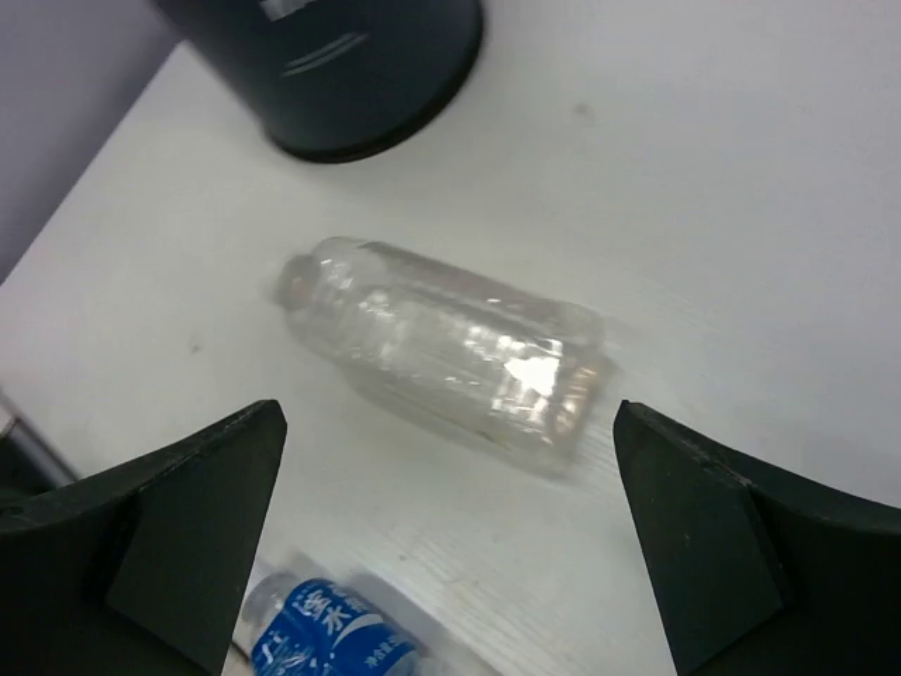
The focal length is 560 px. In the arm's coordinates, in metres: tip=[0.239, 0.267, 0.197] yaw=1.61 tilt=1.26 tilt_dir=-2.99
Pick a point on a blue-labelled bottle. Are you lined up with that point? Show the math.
Blue-labelled bottle: pixel (331, 637)
Spot straight below the gripper: (561, 491)
Error right in the image: about -0.114 m
Error up in the image: about -0.075 m
Image right, in the arm's axes = (cos(yaw), sin(yaw)) = (cos(1.61), sin(1.61)) = (-0.039, 0.999)
Image up, in the arm's axes = (-sin(yaw), cos(yaw)) = (-0.999, -0.039)
Move = error right * image right + error up * image up = -0.114 * (-0.039, 0.999) + (-0.075) * (-0.999, -0.039) = (0.079, -0.111) m
Goal = tip + move = (0.239, 0.267) + (0.079, -0.111) = (0.318, 0.156) m
Length of the move = sqrt(0.079^2 + (-0.111)^2) = 0.136 m
Lined up (within 0.02 m)? 0.136 >= 0.02, so no
